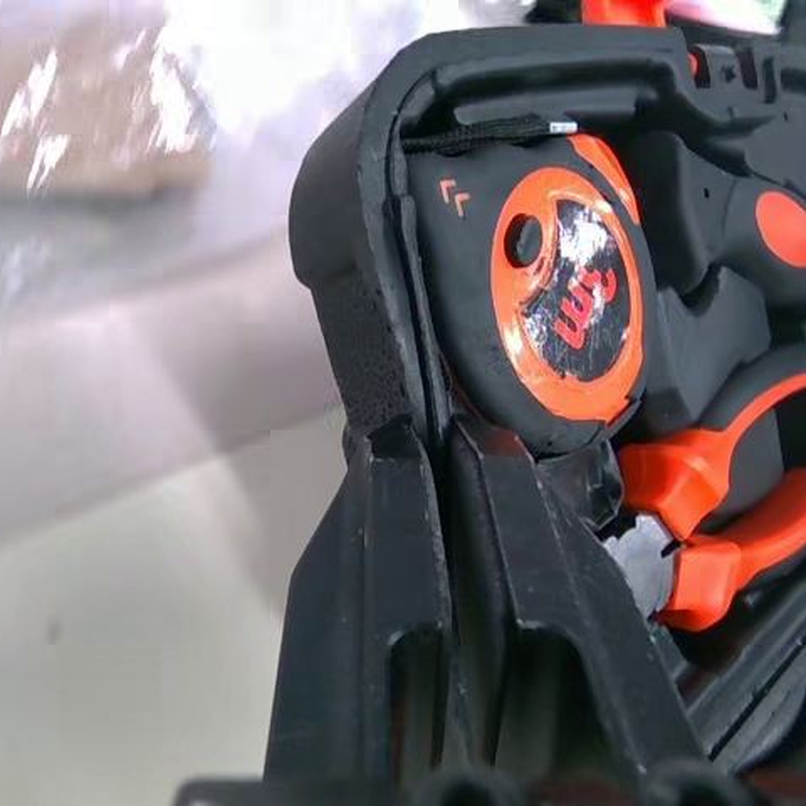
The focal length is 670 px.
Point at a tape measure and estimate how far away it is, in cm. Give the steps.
Location: (536, 259)
Edge pixels: (522, 148), (561, 451)
Size in pixels = sqrt((561 - 522)^2 + (451 - 148)^2) = 305 px
Real size ≈ 5.2 cm
Distance = focal length * real size / size in pixels = 670 * 5.2 / 305 = 11.4 cm
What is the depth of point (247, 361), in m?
0.200
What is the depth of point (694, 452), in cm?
13.9
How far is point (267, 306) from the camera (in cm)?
21.8
